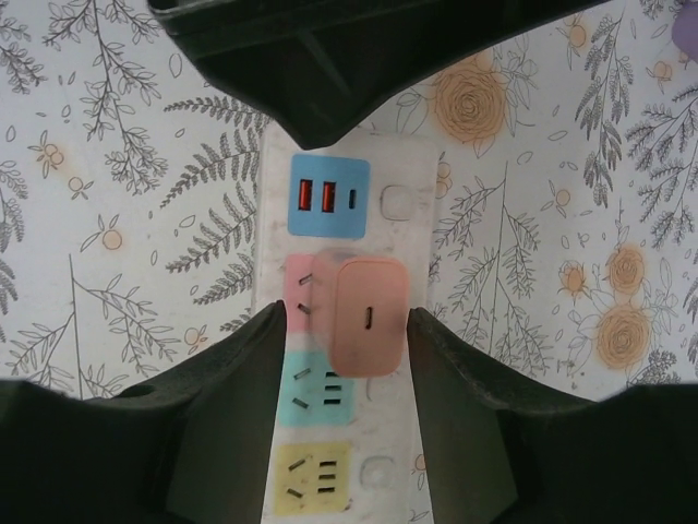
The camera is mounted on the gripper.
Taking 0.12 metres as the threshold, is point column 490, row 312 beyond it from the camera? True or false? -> true
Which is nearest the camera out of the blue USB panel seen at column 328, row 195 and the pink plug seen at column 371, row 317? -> the pink plug
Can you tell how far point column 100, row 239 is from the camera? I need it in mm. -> 191 millimetres
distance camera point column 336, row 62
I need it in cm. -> 10.3 centimetres
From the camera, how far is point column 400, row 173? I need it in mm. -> 189 millimetres
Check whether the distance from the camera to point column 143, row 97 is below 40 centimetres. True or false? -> true
